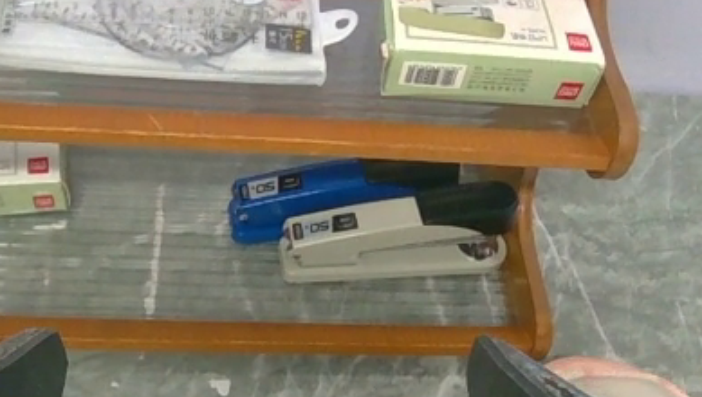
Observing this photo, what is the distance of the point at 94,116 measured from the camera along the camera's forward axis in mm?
365

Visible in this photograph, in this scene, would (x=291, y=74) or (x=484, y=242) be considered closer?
(x=291, y=74)

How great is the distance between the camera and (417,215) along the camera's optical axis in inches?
19.00

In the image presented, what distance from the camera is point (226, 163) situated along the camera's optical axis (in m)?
0.56

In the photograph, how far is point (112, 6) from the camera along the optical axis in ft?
1.35

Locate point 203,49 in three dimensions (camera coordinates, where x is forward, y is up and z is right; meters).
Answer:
(0.405, 0.076, -0.077)

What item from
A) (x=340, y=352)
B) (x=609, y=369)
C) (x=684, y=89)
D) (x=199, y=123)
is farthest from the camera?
(x=684, y=89)

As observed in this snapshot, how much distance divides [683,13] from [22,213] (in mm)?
515

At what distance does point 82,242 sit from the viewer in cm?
50.2

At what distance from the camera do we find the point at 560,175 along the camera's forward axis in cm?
61.3

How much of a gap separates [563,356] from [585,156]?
0.529 feet

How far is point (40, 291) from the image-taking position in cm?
47.6

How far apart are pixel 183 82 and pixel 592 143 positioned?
211 millimetres

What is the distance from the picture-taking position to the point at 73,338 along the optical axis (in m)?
0.44

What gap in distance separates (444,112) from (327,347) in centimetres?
15.9

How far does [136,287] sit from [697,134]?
1.545 ft

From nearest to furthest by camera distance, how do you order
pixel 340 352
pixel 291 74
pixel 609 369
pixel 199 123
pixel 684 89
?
pixel 199 123 < pixel 291 74 < pixel 340 352 < pixel 609 369 < pixel 684 89

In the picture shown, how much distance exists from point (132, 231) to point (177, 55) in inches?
6.26

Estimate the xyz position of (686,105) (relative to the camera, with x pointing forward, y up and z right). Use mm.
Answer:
(686, 77, 282)

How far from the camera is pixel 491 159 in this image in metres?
0.40

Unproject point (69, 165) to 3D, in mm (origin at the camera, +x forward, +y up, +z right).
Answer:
(538, 23, -198)

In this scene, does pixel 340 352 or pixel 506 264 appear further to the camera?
pixel 506 264

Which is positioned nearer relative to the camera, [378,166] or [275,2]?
[275,2]
